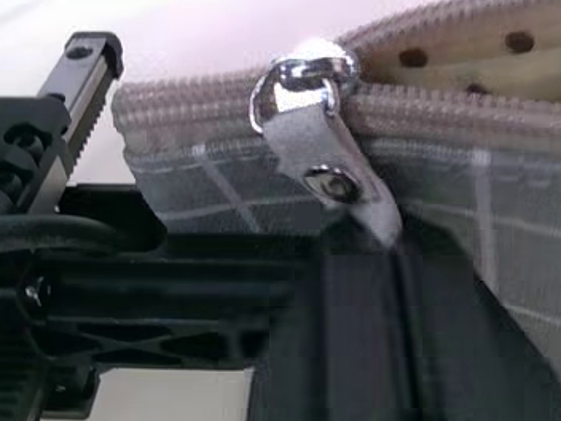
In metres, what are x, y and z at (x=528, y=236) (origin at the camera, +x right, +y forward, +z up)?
(0.034, 0.084, -0.004)

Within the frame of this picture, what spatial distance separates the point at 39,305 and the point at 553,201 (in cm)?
7.5

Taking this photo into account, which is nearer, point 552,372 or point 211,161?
point 552,372

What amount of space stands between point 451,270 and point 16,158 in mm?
79

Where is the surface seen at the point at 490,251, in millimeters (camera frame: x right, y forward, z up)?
(30, 89, -6)

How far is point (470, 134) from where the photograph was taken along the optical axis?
2.98 inches

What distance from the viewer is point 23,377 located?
0.104m

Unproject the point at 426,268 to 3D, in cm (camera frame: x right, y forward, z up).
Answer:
(1.7, 7.3, -0.7)

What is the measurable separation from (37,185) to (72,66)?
0.128 ft

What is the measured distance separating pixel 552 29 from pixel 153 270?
6.7 centimetres

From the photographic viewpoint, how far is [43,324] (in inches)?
3.99

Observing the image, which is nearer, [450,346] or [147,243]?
[450,346]

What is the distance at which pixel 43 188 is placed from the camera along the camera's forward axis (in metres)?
0.115

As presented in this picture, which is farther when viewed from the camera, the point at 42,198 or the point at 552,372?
the point at 42,198

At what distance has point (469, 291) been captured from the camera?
0.070 m

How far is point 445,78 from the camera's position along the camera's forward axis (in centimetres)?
8.5

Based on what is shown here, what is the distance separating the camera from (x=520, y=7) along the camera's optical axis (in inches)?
3.03

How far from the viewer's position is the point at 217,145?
91 millimetres

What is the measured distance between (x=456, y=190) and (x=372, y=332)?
2.7cm

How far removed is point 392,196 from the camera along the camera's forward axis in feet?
0.271

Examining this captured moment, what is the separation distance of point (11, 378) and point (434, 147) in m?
0.075
